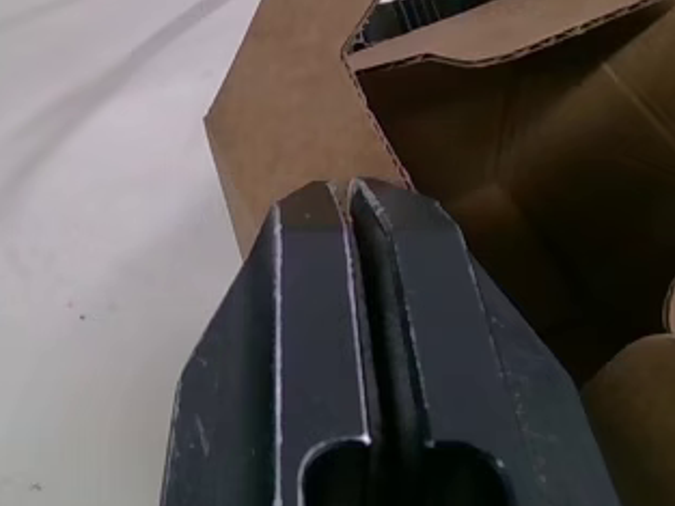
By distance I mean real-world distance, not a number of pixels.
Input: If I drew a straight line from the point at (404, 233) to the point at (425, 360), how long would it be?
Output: Around 1.5 cm.
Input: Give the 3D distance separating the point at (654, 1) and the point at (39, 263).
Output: Somewhere around 16.2 cm.
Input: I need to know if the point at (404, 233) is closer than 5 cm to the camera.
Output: no
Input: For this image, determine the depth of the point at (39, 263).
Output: About 21.8 cm.
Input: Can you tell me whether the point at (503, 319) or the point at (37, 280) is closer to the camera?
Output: The point at (503, 319).
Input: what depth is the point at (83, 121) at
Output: It's 23.7 cm away.
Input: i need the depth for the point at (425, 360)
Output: The camera is 6.6 cm from the point at (425, 360).
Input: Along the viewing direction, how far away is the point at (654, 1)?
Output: I'd say 12.1 cm.
